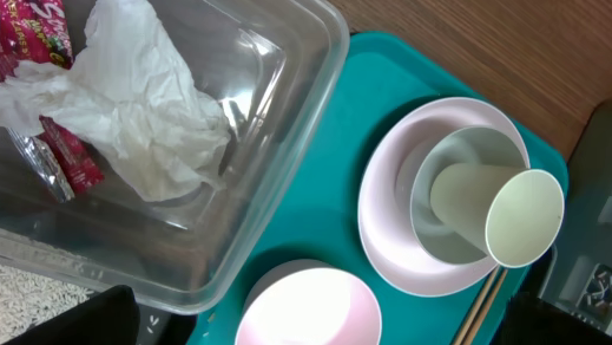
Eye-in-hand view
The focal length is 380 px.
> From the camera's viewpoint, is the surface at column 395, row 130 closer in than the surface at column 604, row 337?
no
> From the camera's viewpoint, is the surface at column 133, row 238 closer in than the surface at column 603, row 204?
yes
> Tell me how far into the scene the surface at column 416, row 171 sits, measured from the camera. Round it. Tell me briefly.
Maybe 32cm.
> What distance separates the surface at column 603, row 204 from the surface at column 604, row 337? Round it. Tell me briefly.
Best guess: 38cm.
